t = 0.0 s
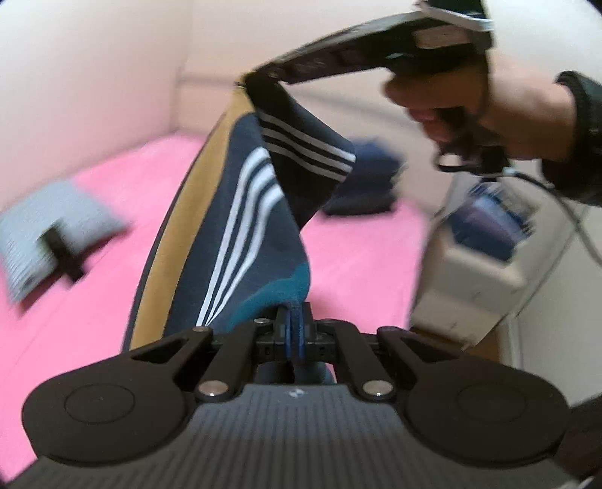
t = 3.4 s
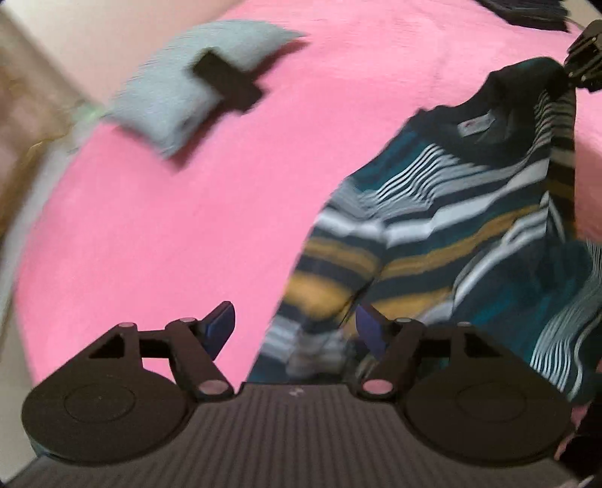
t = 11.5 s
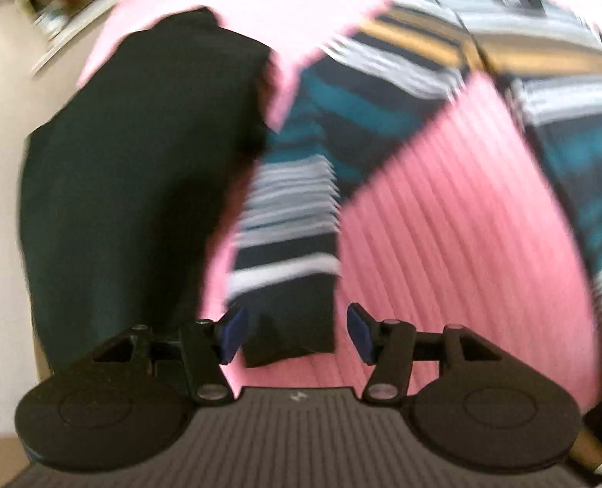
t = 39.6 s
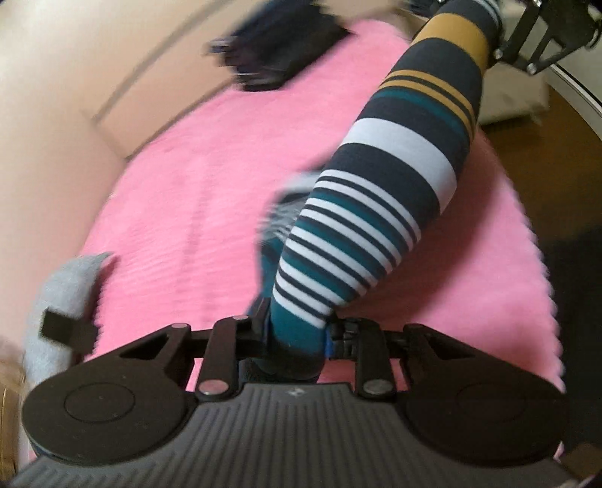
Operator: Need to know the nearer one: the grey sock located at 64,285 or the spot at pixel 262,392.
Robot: spot at pixel 262,392
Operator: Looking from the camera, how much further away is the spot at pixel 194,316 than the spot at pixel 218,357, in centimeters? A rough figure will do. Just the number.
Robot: 23
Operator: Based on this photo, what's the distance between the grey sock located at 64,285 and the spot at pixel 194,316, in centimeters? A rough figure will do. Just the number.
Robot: 47
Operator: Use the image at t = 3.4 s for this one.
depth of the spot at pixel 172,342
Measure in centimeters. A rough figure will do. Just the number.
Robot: 9
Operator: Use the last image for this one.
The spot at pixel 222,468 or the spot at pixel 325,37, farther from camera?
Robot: spot at pixel 325,37
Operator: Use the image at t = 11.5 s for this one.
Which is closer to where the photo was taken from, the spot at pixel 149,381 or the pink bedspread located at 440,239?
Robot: spot at pixel 149,381
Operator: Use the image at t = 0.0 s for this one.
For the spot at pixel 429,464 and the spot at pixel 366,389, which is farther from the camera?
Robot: spot at pixel 366,389
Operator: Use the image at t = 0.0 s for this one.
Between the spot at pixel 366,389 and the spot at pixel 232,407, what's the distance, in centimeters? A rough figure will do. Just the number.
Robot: 3
